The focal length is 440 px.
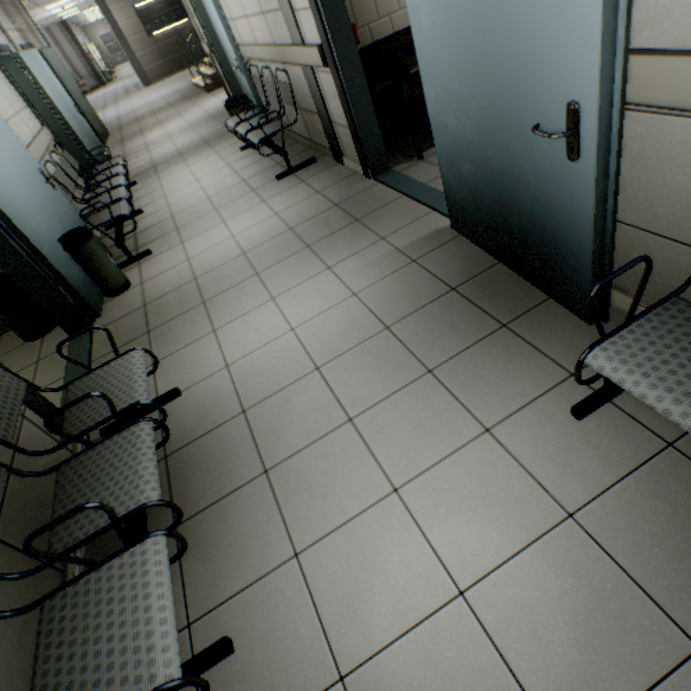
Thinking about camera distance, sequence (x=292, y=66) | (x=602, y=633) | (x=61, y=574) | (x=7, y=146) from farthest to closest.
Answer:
(x=292, y=66) → (x=7, y=146) → (x=61, y=574) → (x=602, y=633)

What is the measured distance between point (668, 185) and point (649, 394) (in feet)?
2.94

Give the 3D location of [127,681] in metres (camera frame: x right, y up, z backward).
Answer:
(-0.62, -0.96, -1.29)

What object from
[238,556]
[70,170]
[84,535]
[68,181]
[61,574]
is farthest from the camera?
[70,170]

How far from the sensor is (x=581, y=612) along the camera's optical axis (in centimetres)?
139

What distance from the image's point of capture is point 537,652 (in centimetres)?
135

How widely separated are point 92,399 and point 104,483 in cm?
66

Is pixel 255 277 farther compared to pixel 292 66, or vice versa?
pixel 292 66

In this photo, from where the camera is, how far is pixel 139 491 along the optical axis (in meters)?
1.82

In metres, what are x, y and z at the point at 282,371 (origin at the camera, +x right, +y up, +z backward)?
(-0.38, -0.17, -2.81)

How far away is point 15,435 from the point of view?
2.38 metres

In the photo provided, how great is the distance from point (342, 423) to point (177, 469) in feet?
3.18

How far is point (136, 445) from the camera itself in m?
2.03

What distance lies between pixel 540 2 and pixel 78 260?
13.6ft

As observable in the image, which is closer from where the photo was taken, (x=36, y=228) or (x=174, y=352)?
(x=174, y=352)

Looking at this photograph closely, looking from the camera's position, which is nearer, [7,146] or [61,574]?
[61,574]

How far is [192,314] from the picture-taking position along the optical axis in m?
3.74

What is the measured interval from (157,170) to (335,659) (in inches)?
319

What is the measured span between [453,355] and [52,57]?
12.8 metres

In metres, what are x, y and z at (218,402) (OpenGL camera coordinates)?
(-0.77, -0.36, -2.81)

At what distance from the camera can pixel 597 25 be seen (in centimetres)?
140

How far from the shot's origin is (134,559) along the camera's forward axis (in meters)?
1.59

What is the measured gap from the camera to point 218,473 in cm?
238
